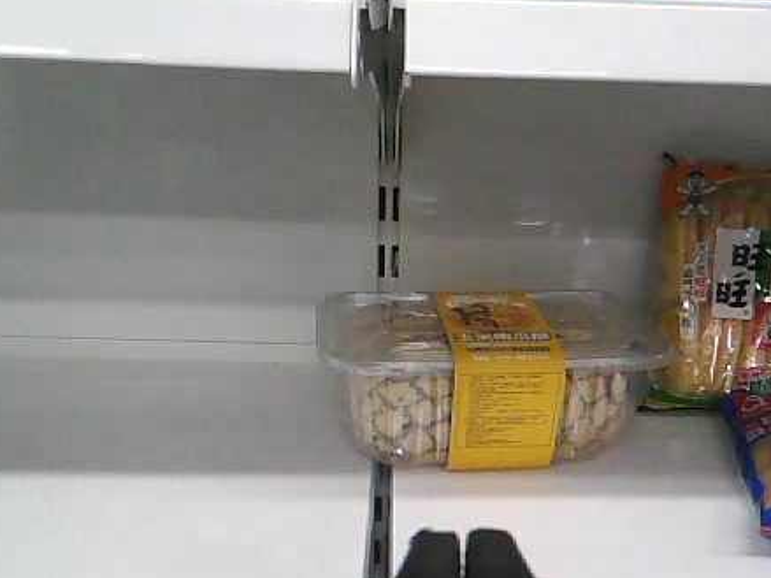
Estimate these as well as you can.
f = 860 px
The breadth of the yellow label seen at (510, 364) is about 7 cm.
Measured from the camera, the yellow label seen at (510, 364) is 55 cm away.
